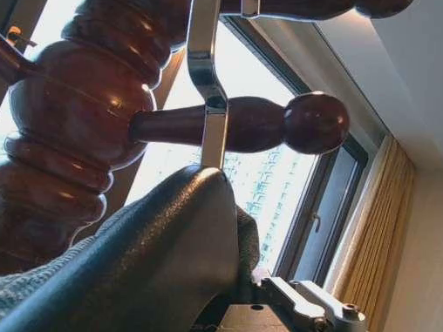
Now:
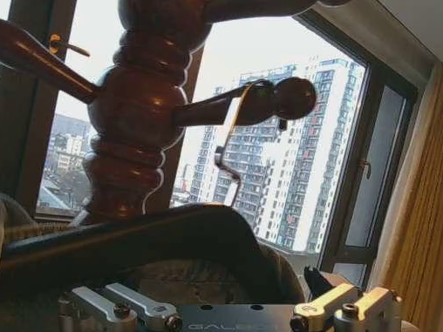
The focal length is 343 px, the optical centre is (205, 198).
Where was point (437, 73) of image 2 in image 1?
[387, 143]
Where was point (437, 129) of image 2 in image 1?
[382, 194]
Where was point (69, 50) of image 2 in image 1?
[28, 46]
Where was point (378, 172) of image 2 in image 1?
[325, 228]
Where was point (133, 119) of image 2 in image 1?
[75, 118]
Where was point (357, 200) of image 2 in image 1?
[303, 252]
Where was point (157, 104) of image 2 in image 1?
[114, 102]
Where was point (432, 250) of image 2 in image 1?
[368, 311]
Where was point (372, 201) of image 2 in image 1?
[317, 255]
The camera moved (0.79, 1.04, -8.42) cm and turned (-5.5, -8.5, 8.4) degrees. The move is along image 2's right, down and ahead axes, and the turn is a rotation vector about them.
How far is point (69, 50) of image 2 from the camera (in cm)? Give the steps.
Match in image 1: (28, 46)
Lens distortion: small
With the camera's turn undone = (28, 46) rotated by (5.5, 8.5, -8.4) degrees = (61, 41)
Parallax in y = 41 - 50 = -9 px, too small to triangulate
Depth by eye: about 123.9 cm
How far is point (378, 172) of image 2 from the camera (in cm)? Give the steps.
Match in image 1: (325, 228)
Lens distortion: small
With the camera's turn undone = (325, 228) rotated by (5.5, 8.5, -8.4) degrees = (386, 173)
Parallax in x = 386 - 378 = 8 px, too small to triangulate
Depth by eye: about 226.6 cm
